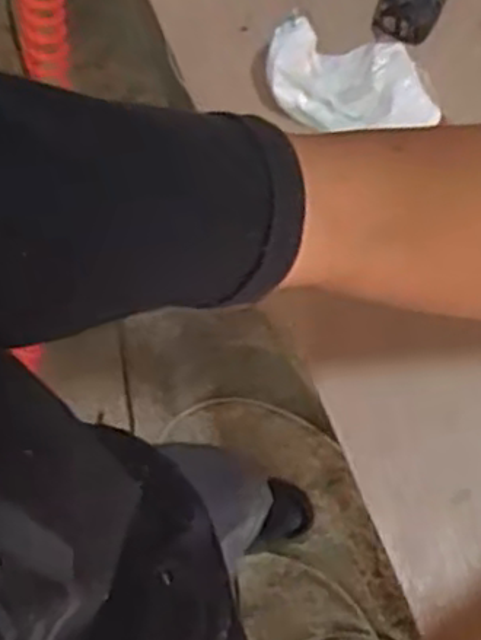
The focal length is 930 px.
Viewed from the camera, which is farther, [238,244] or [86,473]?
[86,473]

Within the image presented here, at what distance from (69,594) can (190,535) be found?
261 millimetres

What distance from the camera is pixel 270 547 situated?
1.515 m

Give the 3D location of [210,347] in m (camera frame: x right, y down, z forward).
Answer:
(-0.049, 0.046, 1.563)

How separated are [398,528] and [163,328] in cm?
86.3

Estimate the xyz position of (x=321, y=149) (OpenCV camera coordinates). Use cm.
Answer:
(3.1, -6.6, 35.5)

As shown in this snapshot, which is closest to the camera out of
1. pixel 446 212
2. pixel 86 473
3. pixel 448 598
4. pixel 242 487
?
pixel 446 212

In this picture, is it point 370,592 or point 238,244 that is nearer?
point 238,244

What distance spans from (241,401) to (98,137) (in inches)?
49.70

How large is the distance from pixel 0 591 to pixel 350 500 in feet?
4.052

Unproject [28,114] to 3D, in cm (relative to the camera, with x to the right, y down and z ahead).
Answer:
(-6.6, -6.4, 29.3)

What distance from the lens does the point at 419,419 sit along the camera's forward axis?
2.470 ft

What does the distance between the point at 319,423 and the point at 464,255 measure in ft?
3.964

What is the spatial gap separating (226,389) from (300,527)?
0.848ft

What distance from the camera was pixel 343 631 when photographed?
146.5 centimetres

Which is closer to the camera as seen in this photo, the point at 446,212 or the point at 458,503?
the point at 446,212

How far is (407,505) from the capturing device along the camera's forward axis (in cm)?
74.6

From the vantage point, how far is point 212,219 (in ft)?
1.015

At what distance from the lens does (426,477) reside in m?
0.747

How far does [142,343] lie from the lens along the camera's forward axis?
156.3cm

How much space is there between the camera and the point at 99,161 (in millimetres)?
300

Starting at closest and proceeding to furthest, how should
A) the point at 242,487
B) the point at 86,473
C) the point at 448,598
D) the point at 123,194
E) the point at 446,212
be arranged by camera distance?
the point at 123,194, the point at 446,212, the point at 86,473, the point at 448,598, the point at 242,487

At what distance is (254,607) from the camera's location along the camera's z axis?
1489mm
